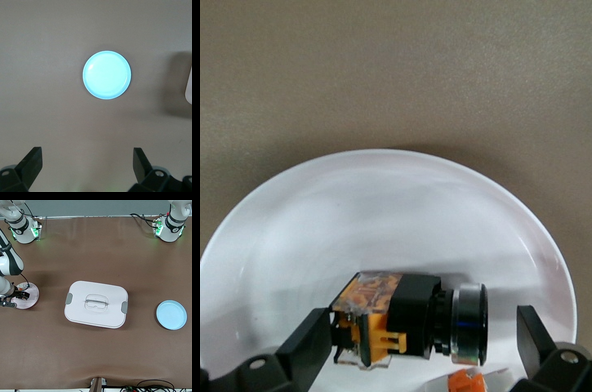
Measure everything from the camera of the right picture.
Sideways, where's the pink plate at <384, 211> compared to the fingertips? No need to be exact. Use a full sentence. In the left-right direction, the pink plate at <384, 211> is displaced from the claw by 2 cm to the left.
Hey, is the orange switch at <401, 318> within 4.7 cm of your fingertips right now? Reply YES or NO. YES
